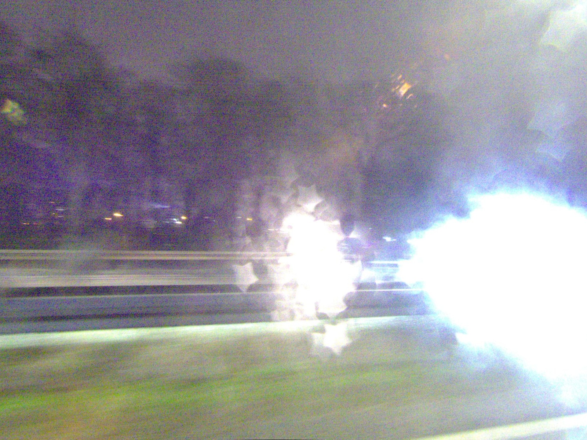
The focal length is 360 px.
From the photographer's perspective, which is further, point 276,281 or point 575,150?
point 575,150

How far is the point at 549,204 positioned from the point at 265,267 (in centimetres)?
4236

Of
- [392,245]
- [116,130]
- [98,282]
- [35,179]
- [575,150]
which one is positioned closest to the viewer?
[98,282]

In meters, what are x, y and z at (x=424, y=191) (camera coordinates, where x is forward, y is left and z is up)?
(45.42, -16.20, 3.43)

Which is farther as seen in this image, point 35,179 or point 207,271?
point 35,179

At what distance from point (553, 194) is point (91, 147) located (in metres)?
45.3

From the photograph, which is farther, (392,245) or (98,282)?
(392,245)

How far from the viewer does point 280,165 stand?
18.2 m

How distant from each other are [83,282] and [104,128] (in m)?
9.47

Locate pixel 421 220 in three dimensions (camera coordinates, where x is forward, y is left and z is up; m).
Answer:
(45.62, -15.86, -0.09)

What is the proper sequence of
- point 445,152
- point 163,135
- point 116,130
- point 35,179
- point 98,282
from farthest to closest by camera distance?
point 445,152 > point 35,179 > point 116,130 > point 163,135 > point 98,282

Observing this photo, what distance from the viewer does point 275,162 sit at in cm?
1821

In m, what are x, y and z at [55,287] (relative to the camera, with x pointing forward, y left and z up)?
(8.57, 5.79, -1.57)

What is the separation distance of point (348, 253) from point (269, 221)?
1991cm

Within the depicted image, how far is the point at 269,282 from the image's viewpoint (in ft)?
33.2

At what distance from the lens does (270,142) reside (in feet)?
54.6

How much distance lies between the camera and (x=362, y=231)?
133 ft

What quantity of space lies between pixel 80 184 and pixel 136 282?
1114 cm

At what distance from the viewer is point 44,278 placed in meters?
10.0

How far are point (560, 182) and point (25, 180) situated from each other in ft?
163

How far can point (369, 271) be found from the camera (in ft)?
36.7

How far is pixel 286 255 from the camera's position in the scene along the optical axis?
46.4 ft

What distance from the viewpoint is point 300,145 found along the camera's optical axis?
654 inches
